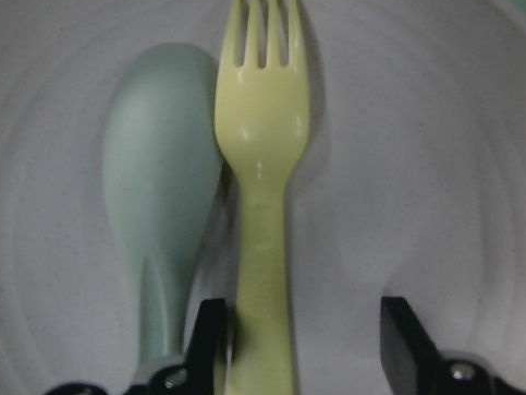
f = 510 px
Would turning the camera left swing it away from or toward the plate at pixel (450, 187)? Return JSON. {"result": "away from"}
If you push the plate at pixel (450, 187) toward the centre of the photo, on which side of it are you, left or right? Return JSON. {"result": "right"}
